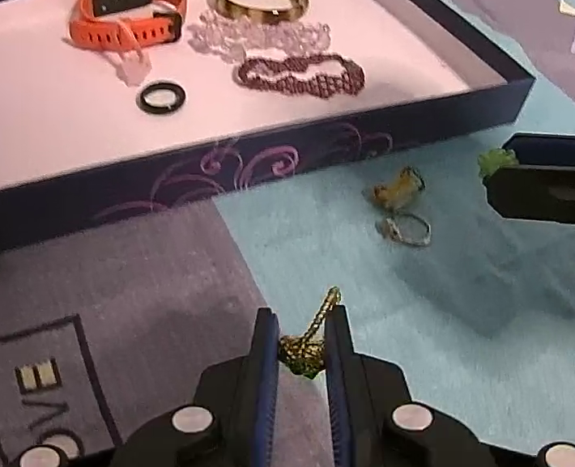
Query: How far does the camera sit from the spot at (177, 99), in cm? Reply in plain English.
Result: In camera coordinates, the spot at (177, 99) has a depth of 22.6 cm.
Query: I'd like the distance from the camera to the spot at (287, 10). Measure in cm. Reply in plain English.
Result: The spot at (287, 10) appears at a camera distance of 28.2 cm.
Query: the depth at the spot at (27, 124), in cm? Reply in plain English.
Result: The spot at (27, 124) lies at roughly 20.5 cm from the camera.
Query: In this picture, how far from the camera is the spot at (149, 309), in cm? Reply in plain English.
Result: The distance between the lens and the spot at (149, 309) is 16.3 cm.
